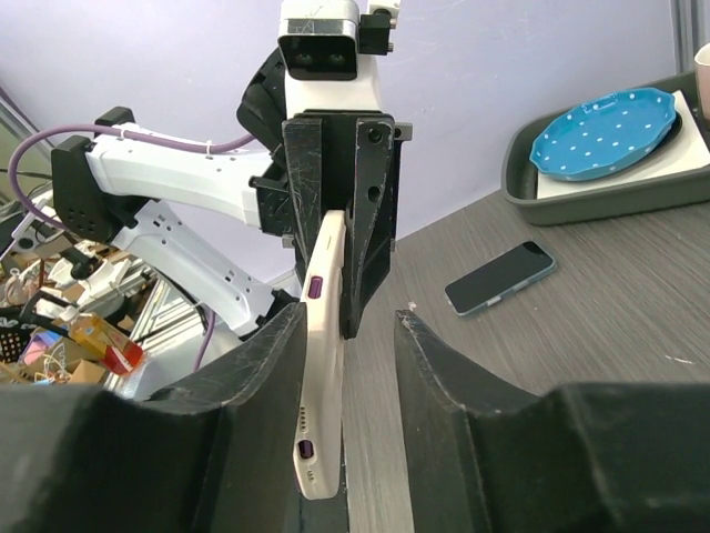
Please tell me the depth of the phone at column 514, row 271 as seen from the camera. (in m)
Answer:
roughly 0.605m
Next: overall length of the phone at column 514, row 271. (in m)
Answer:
roughly 0.146m
